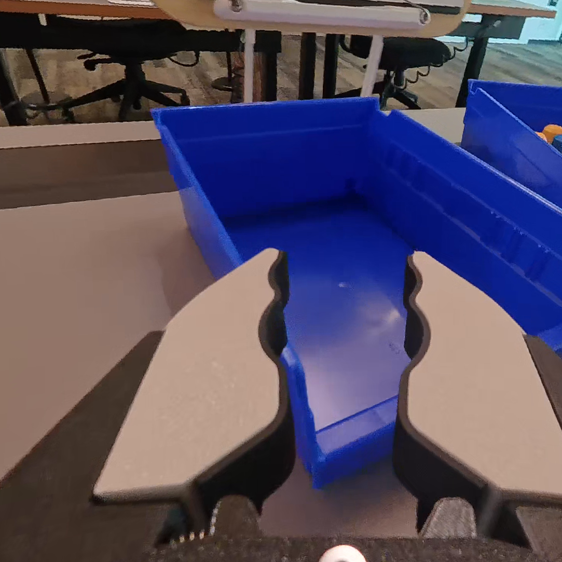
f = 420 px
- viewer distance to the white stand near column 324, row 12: 15.0 in
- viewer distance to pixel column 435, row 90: 129.3 in
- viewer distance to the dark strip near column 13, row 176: 18.6 in
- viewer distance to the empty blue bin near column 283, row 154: 16.0 in
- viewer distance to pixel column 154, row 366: 3.4 in
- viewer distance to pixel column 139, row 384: 3.3 in
